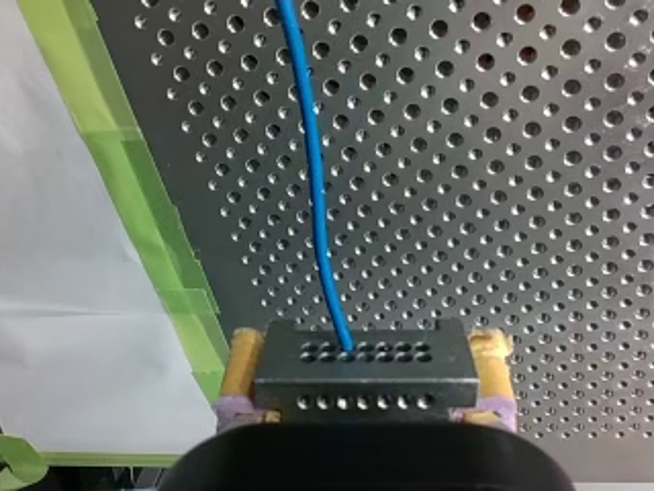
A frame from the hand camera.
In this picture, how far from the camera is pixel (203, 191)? 15.4 in
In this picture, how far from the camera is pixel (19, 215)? 17.6 in
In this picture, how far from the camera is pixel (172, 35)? 13.0 in
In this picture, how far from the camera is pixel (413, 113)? 13.1 in
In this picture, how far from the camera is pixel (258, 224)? 15.7 in
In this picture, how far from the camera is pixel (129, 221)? 16.5 in
